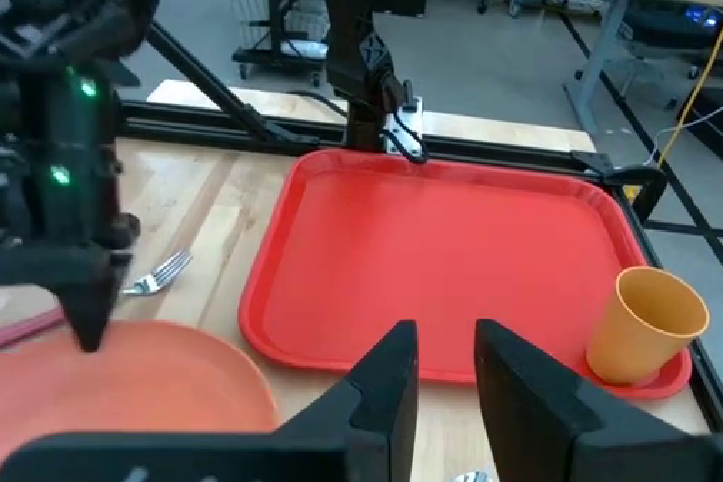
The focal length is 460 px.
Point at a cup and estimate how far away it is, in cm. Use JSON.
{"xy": [640, 339], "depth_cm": 38.0}
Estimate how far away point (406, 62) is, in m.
3.057
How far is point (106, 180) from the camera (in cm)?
31.3
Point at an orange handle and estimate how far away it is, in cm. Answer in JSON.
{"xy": [15, 332], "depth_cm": 41.3}
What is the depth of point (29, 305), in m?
0.440
